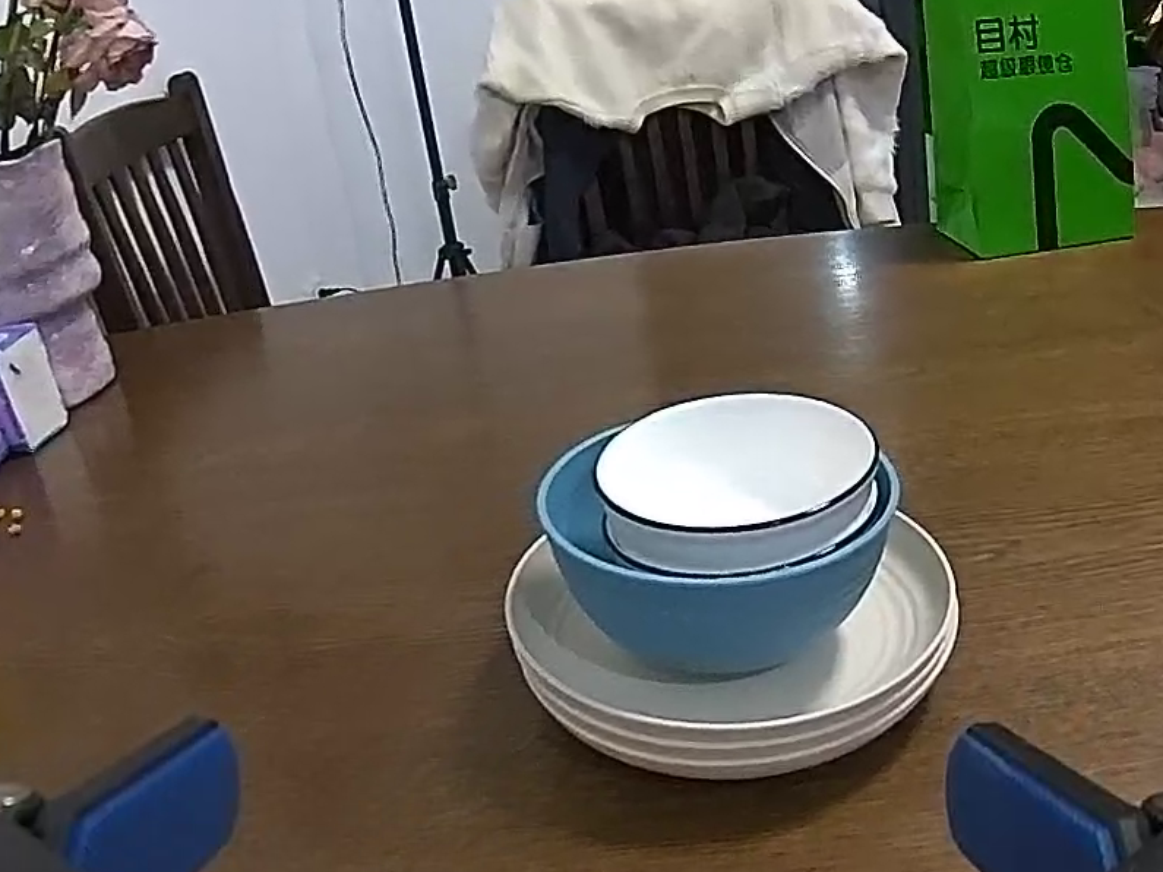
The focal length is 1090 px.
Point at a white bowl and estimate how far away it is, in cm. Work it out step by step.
Pixel: (751, 458)
Endpoints: (596, 464), (877, 464)
Apparent size = 877 - 596 = 281 px
Actual size ≈ 11.5 cm
Depth = focal length · actual size / apparent size = 1090 · 11.5 / 281 = 44.6 cm
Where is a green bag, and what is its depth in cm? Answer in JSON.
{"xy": [1027, 43], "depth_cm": 84.5}
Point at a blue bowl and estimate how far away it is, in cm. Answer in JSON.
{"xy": [694, 624], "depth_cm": 41.3}
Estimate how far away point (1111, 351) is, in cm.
72.1
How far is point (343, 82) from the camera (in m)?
1.986
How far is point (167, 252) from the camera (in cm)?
136.0
